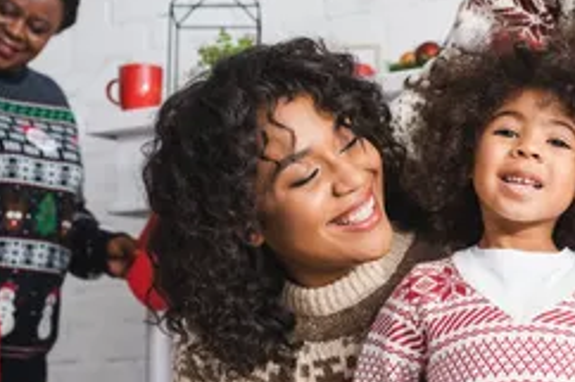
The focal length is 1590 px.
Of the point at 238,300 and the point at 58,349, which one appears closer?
the point at 238,300

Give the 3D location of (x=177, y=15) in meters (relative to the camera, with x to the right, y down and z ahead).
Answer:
(-0.27, -0.43, 3.93)

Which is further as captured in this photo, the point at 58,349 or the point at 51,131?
the point at 58,349

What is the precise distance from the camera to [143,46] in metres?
3.98

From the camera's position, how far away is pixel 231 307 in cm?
158

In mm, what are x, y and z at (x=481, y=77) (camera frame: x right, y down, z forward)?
(195, -115, 1585)

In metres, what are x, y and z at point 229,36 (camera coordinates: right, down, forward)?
(-0.13, -0.35, 3.59)

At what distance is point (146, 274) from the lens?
2.43 m

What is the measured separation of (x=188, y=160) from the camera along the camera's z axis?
159 centimetres

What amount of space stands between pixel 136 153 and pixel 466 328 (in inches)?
89.1

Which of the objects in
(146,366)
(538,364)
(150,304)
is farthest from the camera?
(146,366)

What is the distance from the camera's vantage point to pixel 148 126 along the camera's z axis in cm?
355

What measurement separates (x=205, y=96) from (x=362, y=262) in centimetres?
23

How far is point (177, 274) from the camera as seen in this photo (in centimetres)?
161

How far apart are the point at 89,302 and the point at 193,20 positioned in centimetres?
75

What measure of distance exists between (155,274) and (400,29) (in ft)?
6.58

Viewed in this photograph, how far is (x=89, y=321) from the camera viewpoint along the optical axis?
3985 mm

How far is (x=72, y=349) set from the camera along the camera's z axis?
13.1ft

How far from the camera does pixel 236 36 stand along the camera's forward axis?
3852 mm

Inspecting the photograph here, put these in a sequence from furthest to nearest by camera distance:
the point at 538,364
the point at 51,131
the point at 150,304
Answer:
the point at 51,131 → the point at 150,304 → the point at 538,364

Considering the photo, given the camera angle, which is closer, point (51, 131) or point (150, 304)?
point (150, 304)

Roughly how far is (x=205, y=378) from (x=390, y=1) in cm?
211

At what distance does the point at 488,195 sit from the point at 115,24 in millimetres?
2641
